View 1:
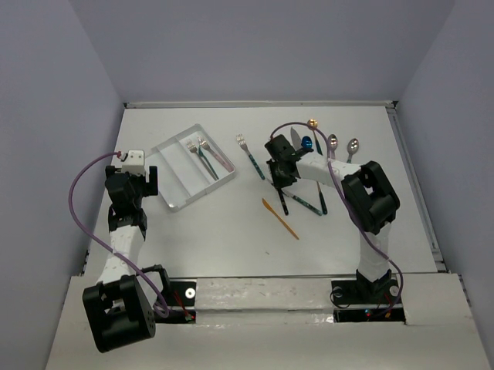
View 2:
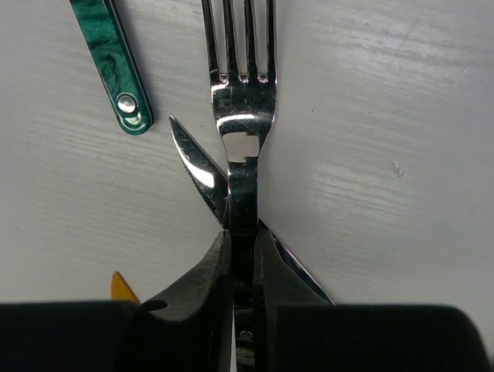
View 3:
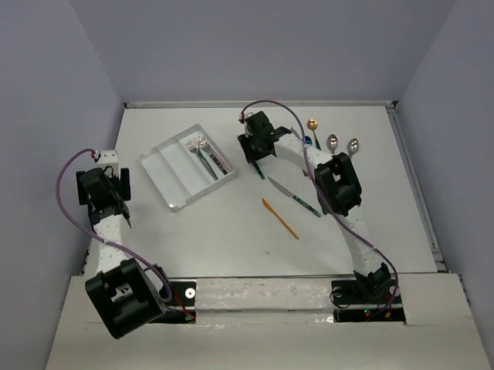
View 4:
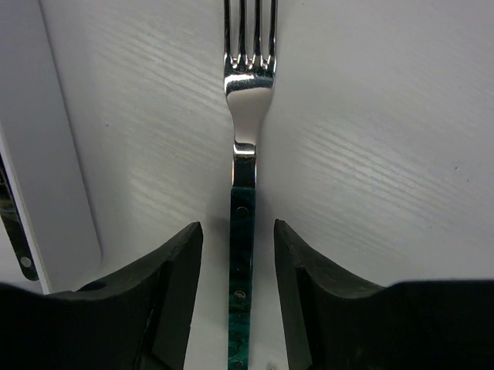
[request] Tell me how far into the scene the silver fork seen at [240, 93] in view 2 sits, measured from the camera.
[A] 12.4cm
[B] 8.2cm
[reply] [A]
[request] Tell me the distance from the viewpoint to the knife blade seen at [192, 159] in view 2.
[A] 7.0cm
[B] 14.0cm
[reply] [B]
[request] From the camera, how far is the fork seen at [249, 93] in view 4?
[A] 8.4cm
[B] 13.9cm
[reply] [B]
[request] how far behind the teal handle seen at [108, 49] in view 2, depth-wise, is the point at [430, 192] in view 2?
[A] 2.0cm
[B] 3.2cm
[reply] [A]
